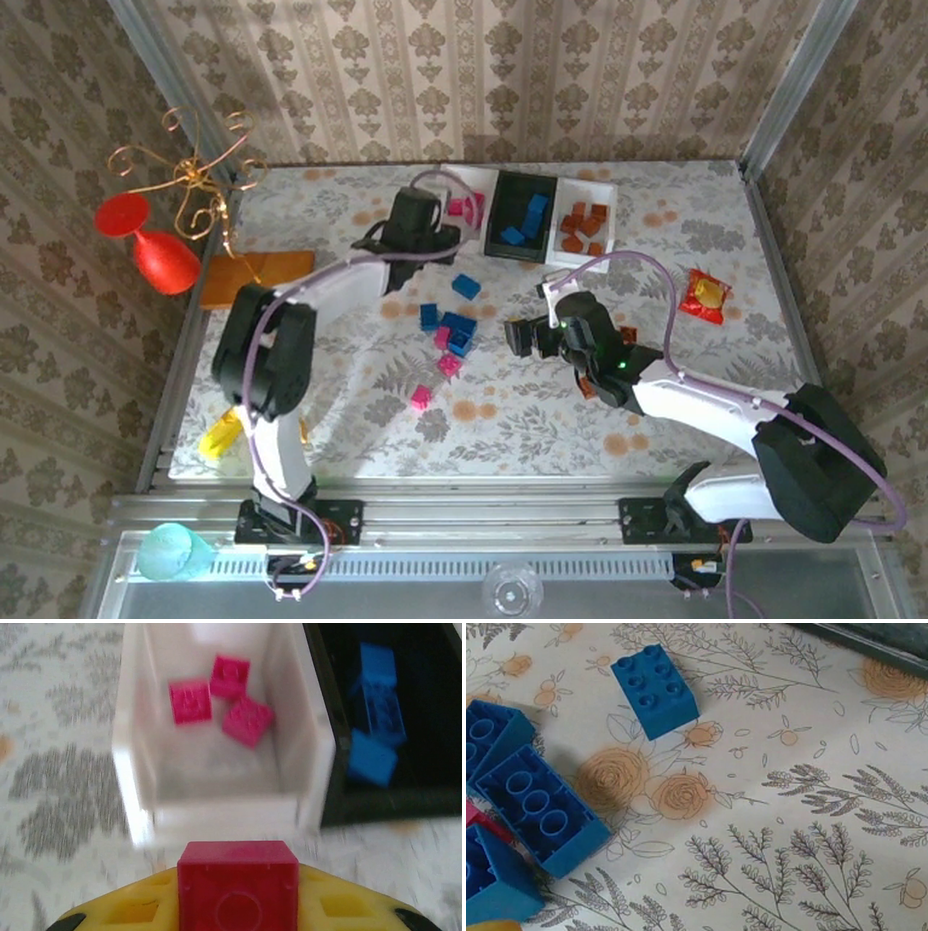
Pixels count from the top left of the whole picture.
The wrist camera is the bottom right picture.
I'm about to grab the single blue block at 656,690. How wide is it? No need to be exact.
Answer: Approx. 31 mm
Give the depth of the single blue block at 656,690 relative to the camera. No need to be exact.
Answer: Approx. 256 mm
